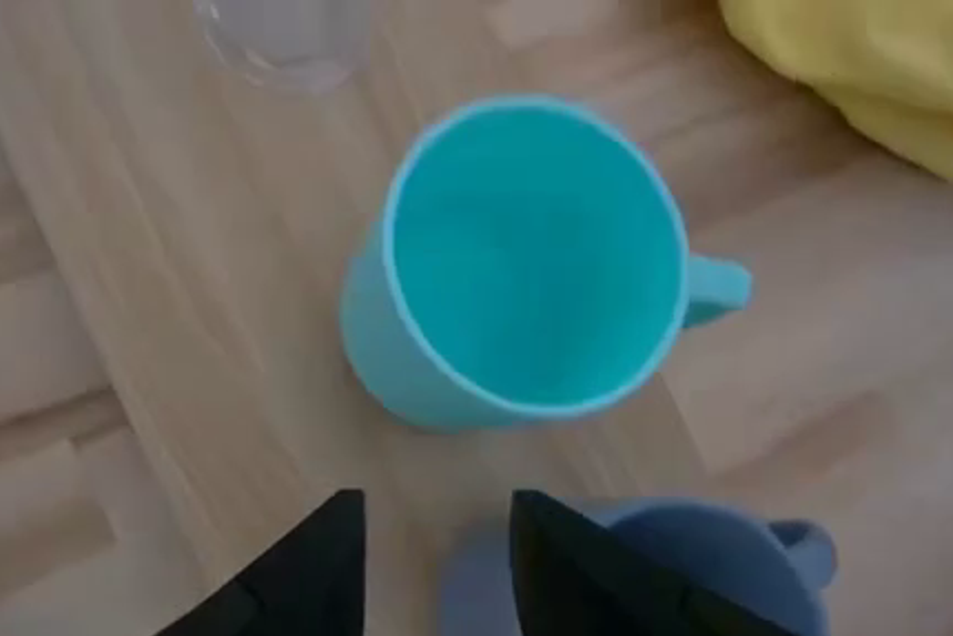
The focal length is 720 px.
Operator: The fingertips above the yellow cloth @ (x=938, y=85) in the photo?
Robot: no
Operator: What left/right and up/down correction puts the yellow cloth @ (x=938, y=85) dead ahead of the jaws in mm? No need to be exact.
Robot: 258 mm to the right, then 84 mm up
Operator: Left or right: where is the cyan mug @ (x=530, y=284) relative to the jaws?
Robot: right
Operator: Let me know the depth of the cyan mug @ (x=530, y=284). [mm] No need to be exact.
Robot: 265 mm
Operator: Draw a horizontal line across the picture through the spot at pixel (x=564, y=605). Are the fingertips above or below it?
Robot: above
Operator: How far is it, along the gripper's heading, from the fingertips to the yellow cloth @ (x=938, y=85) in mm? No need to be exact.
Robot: 275 mm
